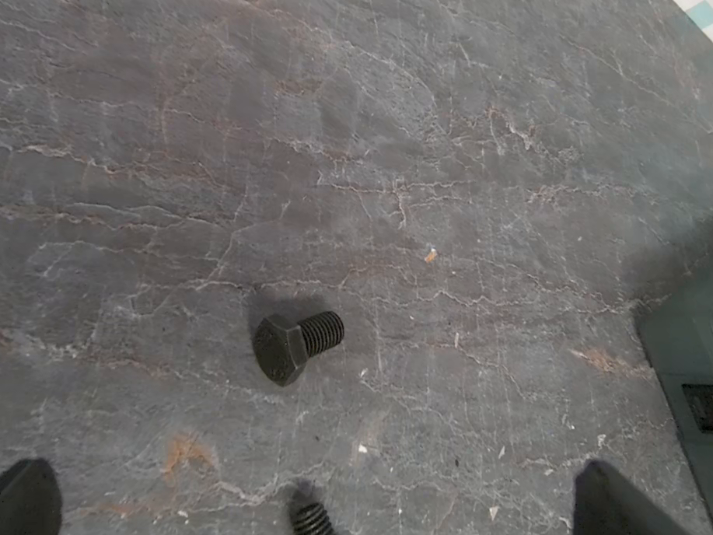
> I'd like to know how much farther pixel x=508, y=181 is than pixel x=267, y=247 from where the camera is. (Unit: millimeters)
91 mm
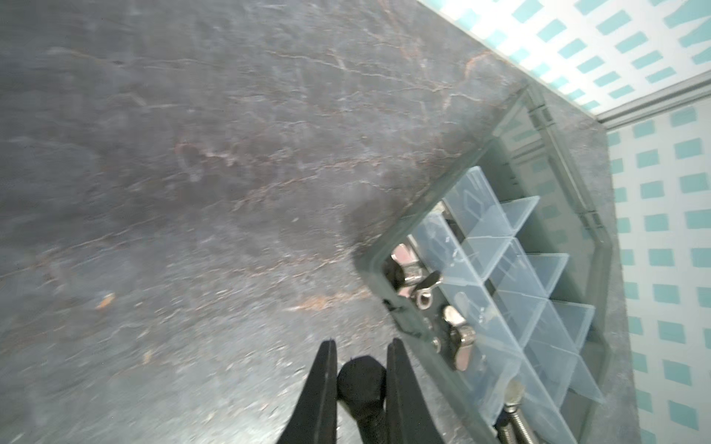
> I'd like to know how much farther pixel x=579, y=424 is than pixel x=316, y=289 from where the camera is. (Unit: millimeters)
68 mm
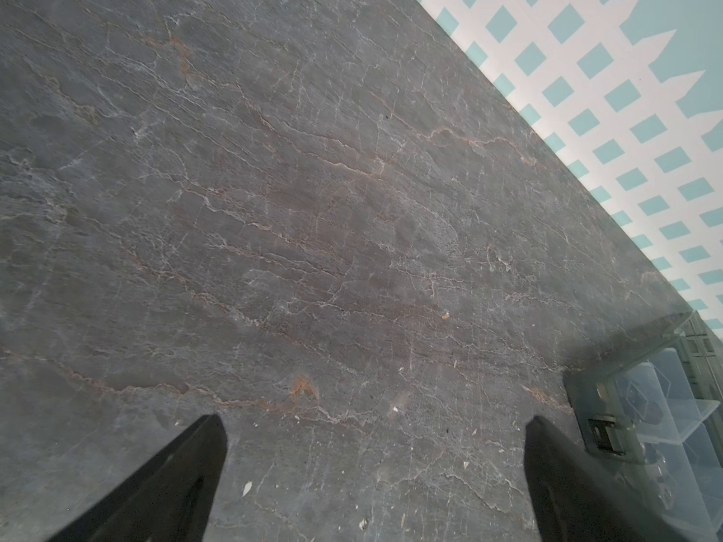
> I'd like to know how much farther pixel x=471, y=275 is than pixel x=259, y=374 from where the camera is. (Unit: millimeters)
106 mm
